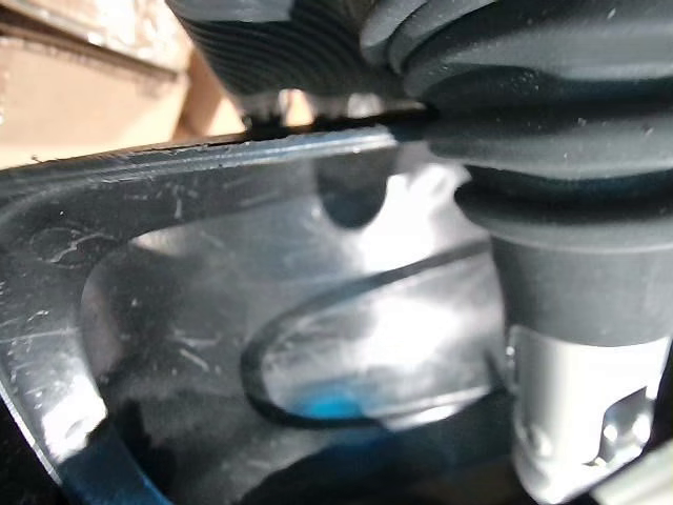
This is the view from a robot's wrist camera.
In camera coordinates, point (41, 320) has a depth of 127 millimeters.
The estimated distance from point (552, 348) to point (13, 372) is 171 millimeters.
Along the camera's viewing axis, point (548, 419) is 88 millimeters out.
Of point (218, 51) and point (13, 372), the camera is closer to point (218, 51).
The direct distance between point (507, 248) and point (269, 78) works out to 75 millimeters.
